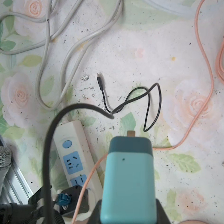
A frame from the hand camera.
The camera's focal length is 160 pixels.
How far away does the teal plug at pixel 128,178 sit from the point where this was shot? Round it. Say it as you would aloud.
Eight centimetres.

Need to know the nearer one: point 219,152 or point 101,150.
Point 219,152.

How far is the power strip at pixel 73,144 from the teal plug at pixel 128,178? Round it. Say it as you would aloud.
Twenty-three centimetres.

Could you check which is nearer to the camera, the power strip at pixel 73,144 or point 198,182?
Point 198,182.

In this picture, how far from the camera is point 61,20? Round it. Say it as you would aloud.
Thirty-four centimetres.

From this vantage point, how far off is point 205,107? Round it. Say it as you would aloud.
Twenty-four centimetres.

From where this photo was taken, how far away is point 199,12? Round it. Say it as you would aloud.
Twenty-five centimetres.

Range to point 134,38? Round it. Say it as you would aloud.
Twenty-nine centimetres.

